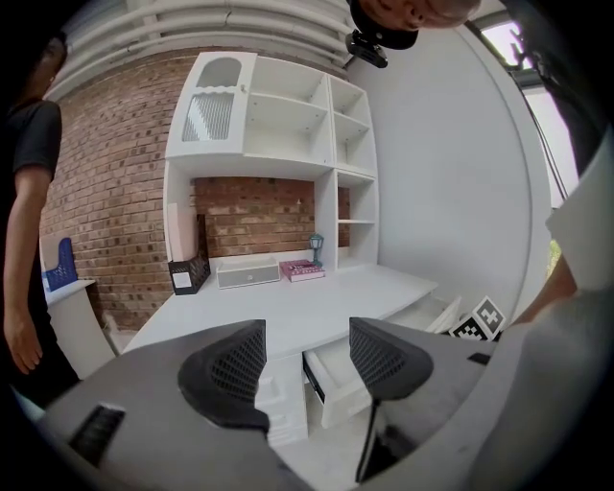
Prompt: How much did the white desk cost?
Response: Can't tell from the photo.

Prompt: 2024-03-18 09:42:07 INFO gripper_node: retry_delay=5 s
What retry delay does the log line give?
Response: The log line gives a retry delay of 5 s.

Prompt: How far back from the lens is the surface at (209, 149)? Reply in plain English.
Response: The surface at (209, 149) lies at roughly 16.2 inches from the camera.

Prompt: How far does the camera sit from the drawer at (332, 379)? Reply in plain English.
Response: The estimated depth of the drawer at (332, 379) from the camera is 9.9 inches.

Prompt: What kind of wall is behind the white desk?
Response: The wall behind the desk is made of reddish-brown brick.

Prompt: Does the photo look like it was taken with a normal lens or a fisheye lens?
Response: A fisheye lens.

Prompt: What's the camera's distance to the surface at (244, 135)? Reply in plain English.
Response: The estimated depth of the surface at (244, 135) from the camera is 17.9 inches.

